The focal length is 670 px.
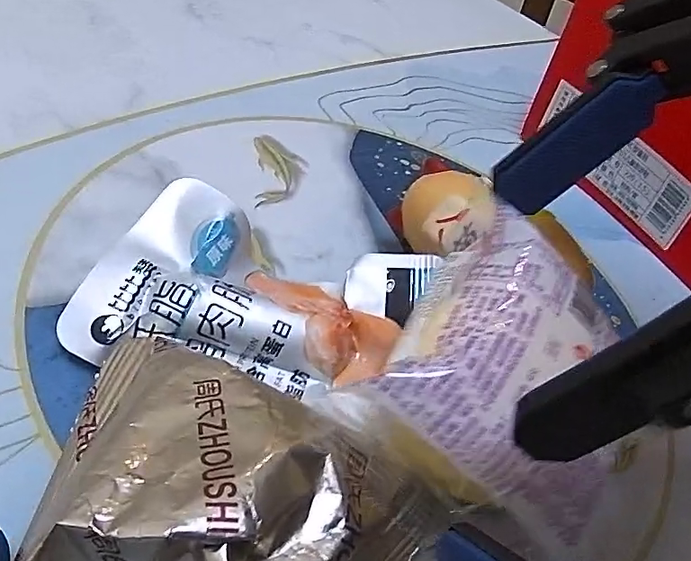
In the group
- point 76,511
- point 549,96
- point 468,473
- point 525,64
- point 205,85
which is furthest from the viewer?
point 525,64

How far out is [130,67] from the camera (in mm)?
321

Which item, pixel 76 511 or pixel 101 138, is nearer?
pixel 76 511

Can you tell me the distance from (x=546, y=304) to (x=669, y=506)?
0.113m

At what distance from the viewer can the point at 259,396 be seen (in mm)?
144

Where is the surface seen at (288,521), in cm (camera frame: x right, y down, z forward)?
(-1.0, 4.6, 12.3)

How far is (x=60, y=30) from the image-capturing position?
13.37 inches

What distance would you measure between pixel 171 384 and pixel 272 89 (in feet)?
0.752

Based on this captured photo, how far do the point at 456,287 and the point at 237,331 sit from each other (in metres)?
0.066

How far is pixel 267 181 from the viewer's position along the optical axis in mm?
277

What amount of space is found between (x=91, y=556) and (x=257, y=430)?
4.2 centimetres

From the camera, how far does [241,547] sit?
0.382ft

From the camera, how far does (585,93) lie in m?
0.171

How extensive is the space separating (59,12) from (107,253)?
0.222 meters

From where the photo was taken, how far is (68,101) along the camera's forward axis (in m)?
0.287

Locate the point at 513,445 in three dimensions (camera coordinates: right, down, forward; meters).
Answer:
(0.037, 0.034, 0.140)

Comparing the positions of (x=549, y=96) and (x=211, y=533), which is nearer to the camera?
(x=211, y=533)

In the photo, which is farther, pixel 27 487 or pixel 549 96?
pixel 549 96

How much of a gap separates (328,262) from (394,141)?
0.354 feet

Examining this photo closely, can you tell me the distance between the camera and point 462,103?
0.393 m

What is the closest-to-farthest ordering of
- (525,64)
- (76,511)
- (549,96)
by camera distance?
1. (76,511)
2. (549,96)
3. (525,64)

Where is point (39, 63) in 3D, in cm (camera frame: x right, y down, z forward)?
(-15.0, -11.5, 30.6)

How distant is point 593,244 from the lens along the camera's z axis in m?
0.320
